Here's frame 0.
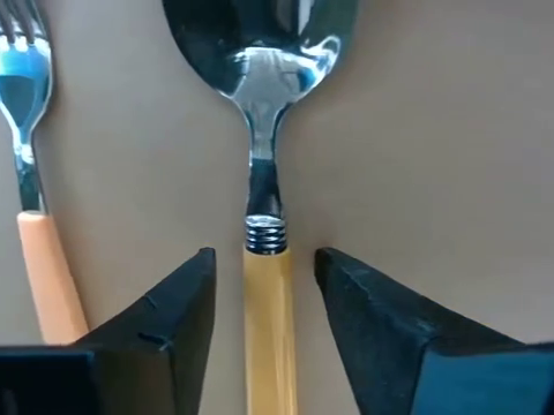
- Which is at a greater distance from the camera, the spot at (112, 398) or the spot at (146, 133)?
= spot at (146, 133)
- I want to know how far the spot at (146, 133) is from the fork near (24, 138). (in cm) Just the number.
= 3.4
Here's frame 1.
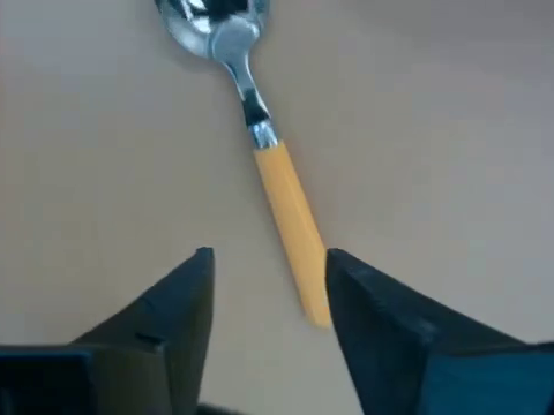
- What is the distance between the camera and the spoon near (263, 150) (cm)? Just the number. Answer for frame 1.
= 16.4
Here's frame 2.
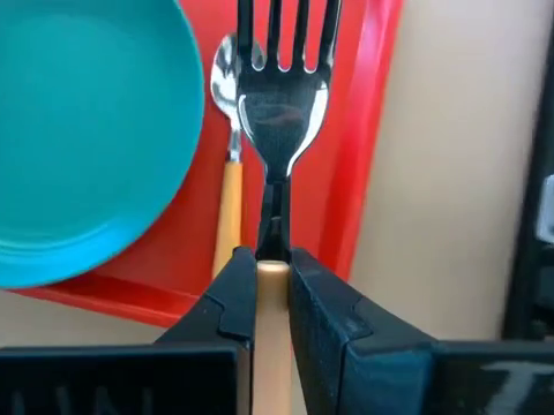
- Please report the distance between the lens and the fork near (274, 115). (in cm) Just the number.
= 9.0
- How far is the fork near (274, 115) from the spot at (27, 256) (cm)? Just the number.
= 23.1
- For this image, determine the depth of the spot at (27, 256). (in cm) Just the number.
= 23.9
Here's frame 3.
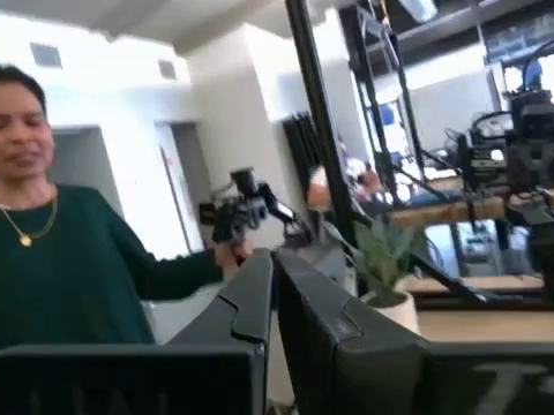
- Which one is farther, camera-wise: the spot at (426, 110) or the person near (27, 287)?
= spot at (426, 110)
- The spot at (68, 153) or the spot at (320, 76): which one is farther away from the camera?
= spot at (68, 153)
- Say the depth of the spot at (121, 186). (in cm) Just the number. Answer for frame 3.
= 307.3
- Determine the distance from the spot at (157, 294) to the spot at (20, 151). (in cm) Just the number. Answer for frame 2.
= 14.5
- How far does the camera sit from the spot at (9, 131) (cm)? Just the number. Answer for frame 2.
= 25.5
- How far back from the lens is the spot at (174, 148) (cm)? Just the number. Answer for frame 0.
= 9.9
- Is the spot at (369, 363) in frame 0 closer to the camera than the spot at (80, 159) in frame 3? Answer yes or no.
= Yes
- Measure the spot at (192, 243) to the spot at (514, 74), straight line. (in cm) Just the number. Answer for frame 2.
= 29.2
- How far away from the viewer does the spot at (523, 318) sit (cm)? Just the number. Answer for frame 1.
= 20.6
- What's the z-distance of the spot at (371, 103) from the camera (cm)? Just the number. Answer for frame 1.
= 16.1
